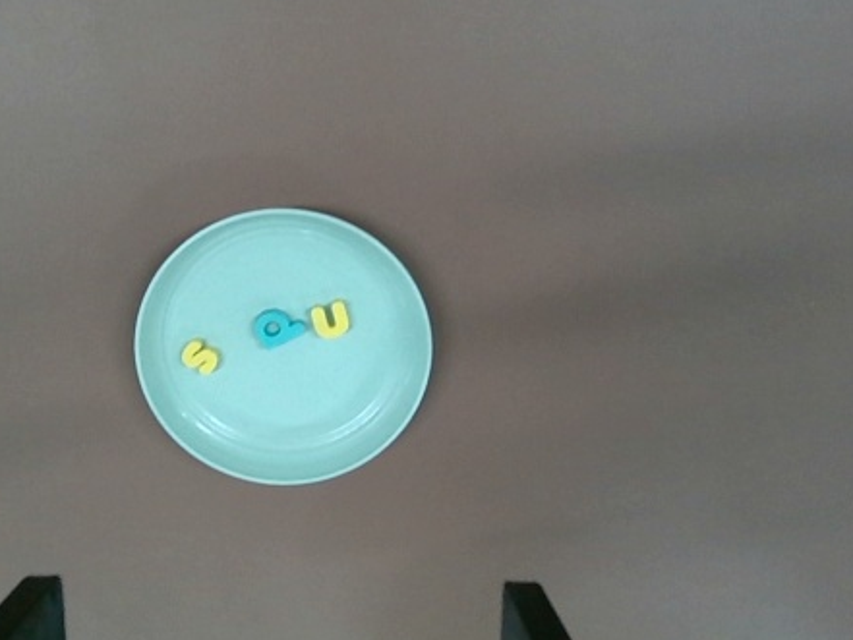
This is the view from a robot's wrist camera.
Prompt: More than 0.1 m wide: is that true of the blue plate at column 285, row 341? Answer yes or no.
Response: yes

